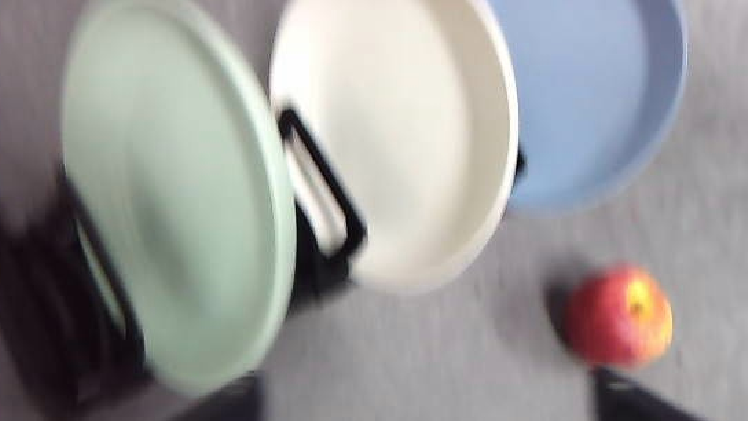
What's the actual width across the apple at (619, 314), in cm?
8 cm
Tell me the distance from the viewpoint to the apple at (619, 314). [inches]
17 in
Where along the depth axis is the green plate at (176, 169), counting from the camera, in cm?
34 cm
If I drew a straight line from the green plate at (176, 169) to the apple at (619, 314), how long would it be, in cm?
30 cm
